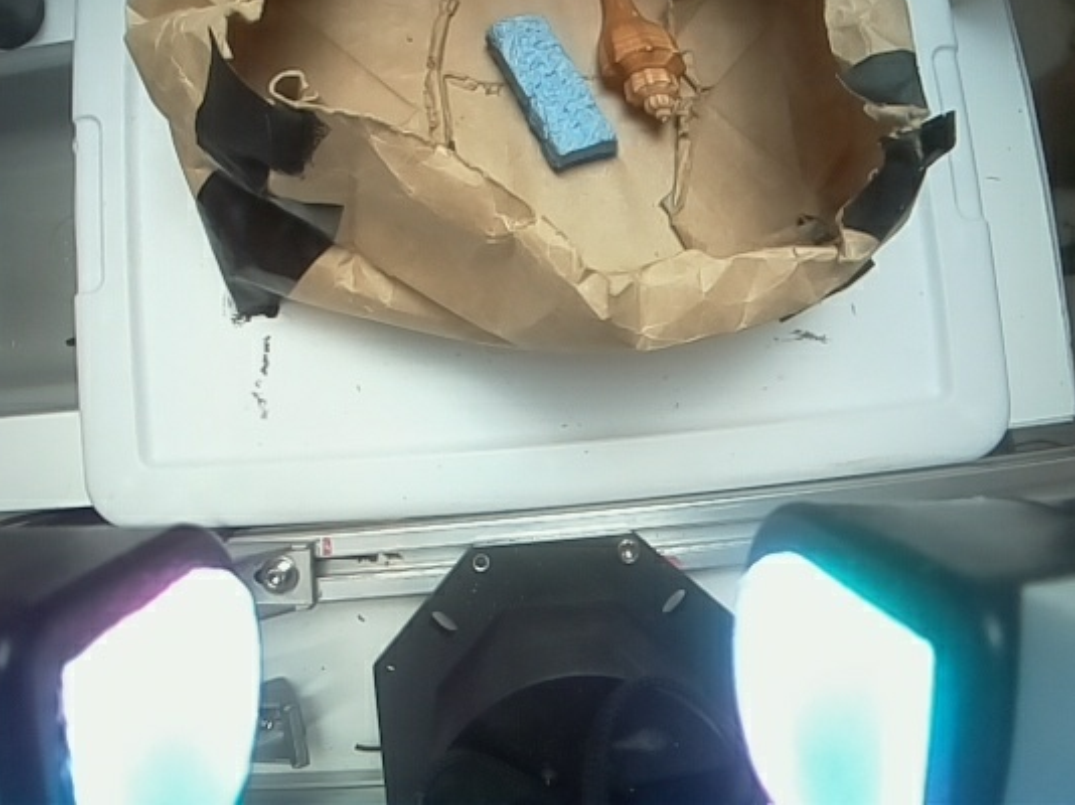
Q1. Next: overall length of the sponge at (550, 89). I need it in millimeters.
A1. ~74 mm.

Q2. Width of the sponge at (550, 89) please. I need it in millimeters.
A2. ~30 mm.

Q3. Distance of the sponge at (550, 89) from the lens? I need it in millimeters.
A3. ~290 mm.

